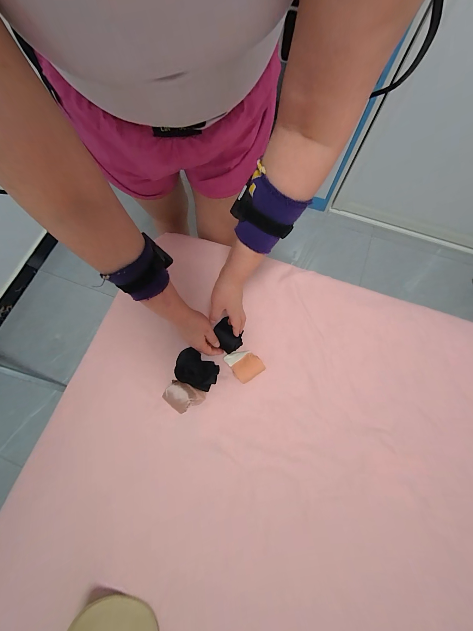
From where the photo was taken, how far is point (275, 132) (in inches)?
11.59

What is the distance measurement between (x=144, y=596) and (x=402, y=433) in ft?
1.929

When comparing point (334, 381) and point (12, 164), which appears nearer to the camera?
point (12, 164)

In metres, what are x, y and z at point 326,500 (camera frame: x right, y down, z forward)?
(0.179, 0.366, 0.477)

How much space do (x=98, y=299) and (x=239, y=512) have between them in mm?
1142

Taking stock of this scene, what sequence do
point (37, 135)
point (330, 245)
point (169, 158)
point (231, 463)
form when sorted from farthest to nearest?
point (330, 245) → point (231, 463) → point (169, 158) → point (37, 135)

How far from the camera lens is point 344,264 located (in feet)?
4.250

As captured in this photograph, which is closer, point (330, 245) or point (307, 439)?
point (307, 439)

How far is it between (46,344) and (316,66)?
135.5 centimetres

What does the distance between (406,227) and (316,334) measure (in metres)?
1.025

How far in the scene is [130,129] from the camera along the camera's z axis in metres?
0.383

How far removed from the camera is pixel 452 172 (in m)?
0.977

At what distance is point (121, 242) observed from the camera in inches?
12.72

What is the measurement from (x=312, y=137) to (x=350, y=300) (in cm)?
43.8

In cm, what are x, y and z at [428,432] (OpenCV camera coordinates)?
(40.5, 24.6, 50.8)

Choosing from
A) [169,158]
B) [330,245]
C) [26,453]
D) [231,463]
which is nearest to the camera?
[169,158]

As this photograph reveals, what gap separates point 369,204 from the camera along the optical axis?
4.105 ft

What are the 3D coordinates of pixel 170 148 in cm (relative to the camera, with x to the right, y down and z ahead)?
(-11.4, -28.7, 41.4)

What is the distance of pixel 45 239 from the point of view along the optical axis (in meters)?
1.200

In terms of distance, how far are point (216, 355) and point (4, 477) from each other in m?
1.256

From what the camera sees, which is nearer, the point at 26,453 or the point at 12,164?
the point at 12,164

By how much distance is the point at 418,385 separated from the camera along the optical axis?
21.02 inches

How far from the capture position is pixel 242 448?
0.505 meters
